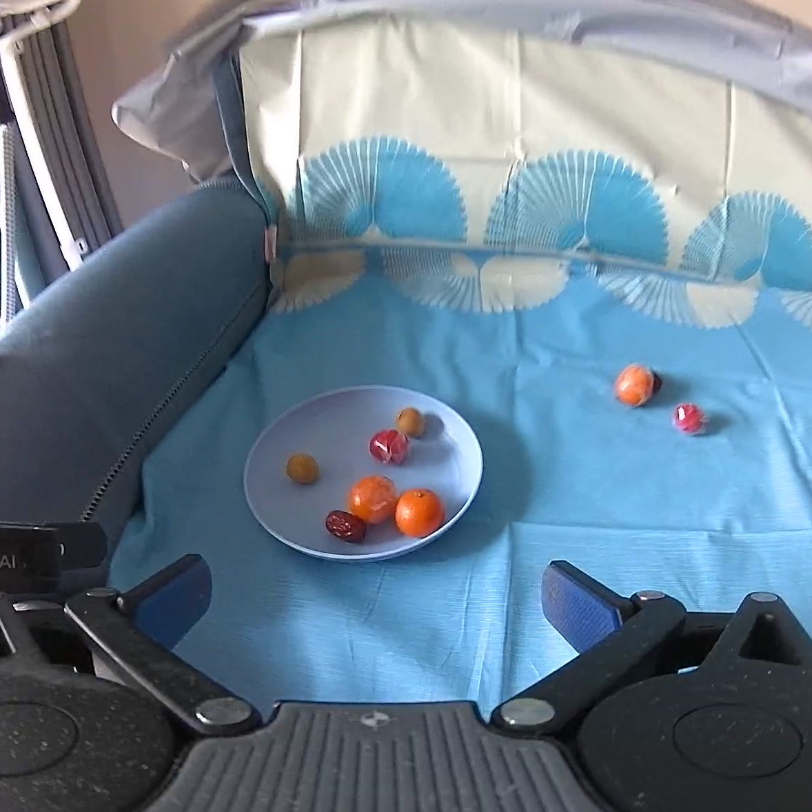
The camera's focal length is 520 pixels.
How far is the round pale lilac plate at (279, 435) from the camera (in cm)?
42.9
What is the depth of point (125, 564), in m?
0.364
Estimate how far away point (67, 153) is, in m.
0.788
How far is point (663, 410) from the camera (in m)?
0.462
